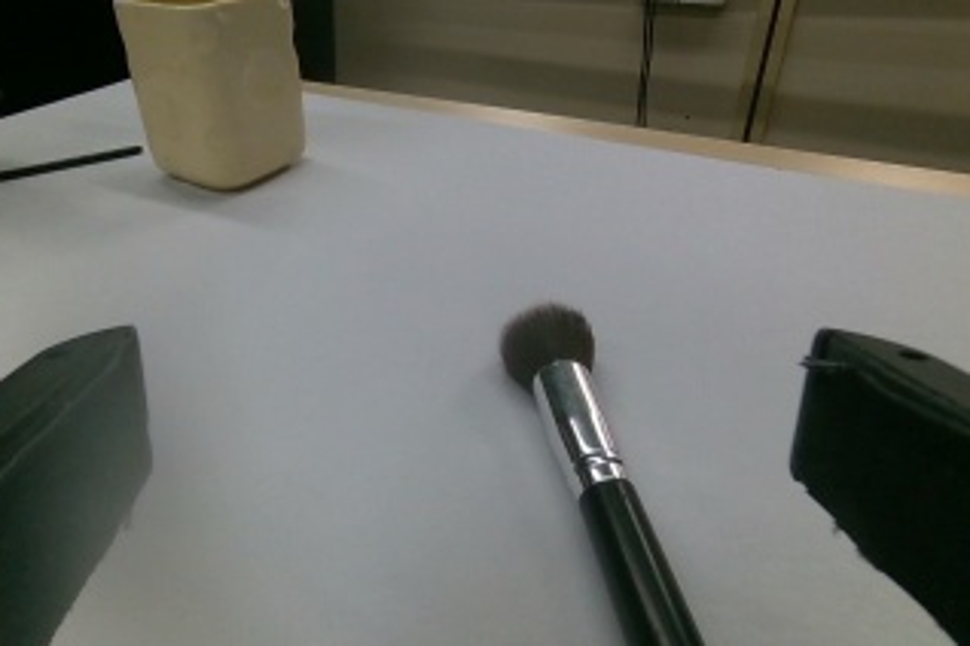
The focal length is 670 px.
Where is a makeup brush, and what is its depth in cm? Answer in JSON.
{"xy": [544, 345], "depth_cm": 23.2}
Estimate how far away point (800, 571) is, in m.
0.175
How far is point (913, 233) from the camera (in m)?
0.326
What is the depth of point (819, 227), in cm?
33.7
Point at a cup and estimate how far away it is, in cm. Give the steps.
Pixel: (211, 65)
Endpoints: (140, 97), (296, 73)
Span in pixels = √((296 - 140)² + (97 - 73)²) = 158 px
True span ≈ 9.4 cm
Distance = focal length · true span / span in pixels = 670 · 9.4 / 158 = 39.9 cm
